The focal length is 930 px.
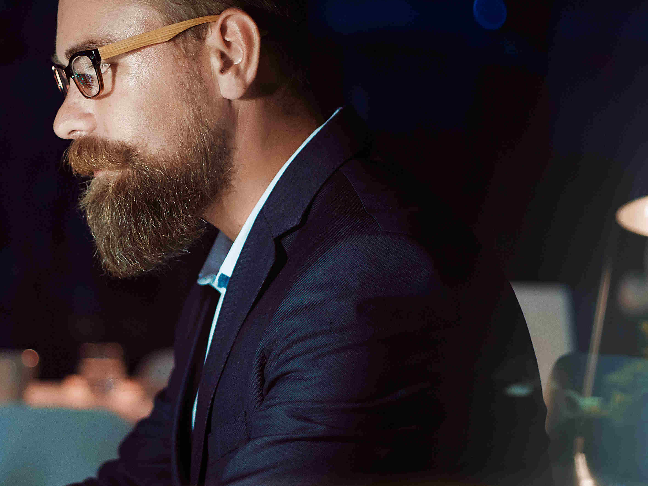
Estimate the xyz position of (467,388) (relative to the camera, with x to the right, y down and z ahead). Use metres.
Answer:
(0.13, 0.13, 0.86)

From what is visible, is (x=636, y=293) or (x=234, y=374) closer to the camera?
(x=234, y=374)

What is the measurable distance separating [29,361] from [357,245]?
1.79m

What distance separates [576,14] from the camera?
2.20m

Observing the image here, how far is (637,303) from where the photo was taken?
208 cm

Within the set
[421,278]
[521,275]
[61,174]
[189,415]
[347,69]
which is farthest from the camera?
[521,275]

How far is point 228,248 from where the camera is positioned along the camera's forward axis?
1123mm

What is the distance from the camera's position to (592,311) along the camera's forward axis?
7.30 feet

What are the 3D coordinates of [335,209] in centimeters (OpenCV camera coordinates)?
(1, -3, 89)

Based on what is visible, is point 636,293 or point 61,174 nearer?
point 61,174

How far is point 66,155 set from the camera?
113 centimetres

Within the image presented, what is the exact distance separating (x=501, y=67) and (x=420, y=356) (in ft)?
5.01

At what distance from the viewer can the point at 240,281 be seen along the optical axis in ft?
2.97

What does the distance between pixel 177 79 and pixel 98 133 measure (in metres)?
0.12

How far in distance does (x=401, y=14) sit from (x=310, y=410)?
1.18 m

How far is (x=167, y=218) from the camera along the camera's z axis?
103 centimetres

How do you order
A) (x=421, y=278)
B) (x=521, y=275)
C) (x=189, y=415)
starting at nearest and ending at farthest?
(x=421, y=278) < (x=189, y=415) < (x=521, y=275)

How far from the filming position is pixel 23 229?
135 centimetres

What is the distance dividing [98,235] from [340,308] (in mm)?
375

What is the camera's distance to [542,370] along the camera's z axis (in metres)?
1.29

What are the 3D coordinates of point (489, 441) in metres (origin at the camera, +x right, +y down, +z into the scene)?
(0.15, 0.19, 0.92)

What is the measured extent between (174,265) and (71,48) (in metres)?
0.61

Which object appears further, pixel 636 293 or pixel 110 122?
pixel 636 293
